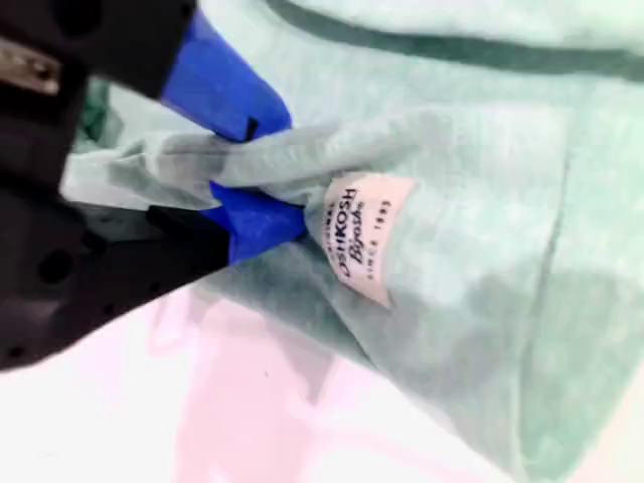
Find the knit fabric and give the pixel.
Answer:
(483,201)

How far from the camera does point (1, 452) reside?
0.742 feet

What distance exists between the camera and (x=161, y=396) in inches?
6.52

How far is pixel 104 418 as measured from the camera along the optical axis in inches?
7.21

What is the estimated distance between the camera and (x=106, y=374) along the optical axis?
186 millimetres
